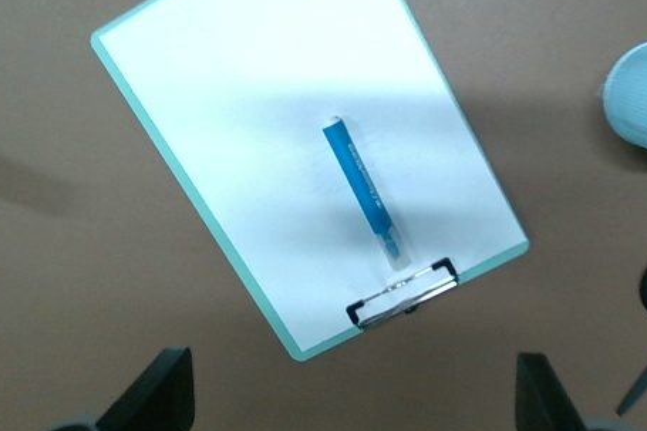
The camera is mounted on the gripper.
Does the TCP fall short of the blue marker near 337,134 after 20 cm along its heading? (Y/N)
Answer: Y
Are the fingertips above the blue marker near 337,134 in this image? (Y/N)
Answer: N
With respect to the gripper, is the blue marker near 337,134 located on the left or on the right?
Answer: left
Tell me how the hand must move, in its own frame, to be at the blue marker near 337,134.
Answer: left: 3.0 cm, up: 5.4 cm, forward: 25.6 cm
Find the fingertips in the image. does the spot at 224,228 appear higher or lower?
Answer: higher
